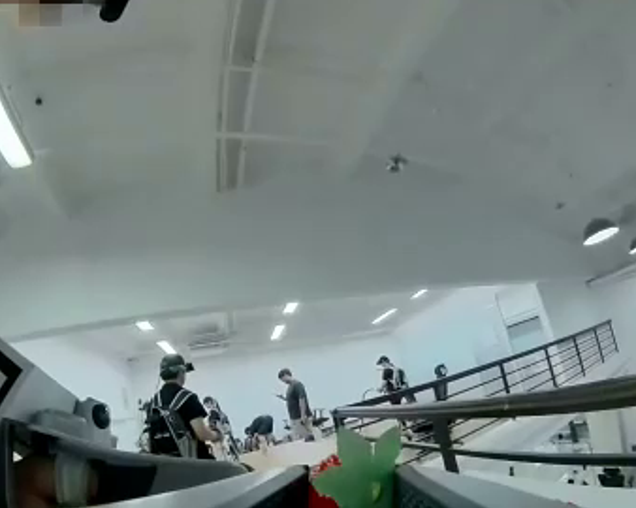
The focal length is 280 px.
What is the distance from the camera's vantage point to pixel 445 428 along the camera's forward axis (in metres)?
1.105

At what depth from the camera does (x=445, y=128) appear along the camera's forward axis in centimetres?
325.8

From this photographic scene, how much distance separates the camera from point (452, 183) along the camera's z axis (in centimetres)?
406.0

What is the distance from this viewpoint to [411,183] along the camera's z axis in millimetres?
4031

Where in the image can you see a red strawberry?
[354,492]

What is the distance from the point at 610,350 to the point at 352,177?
7603mm

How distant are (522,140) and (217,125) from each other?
12.261ft

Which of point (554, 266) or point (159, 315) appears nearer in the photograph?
point (159, 315)

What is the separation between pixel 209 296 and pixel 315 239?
4.220ft

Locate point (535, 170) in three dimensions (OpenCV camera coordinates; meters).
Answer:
(3.312, -1.507, 3.801)

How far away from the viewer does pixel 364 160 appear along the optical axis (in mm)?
3591

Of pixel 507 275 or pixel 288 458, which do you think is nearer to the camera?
pixel 288 458

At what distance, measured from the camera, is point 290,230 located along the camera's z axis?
3220 mm

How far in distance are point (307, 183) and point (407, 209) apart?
1375 mm

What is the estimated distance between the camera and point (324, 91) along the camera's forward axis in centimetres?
262.8

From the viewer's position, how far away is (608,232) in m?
2.766

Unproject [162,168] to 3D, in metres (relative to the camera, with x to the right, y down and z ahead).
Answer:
(-1.574, -0.920, 2.842)

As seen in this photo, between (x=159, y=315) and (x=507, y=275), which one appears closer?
(x=159, y=315)
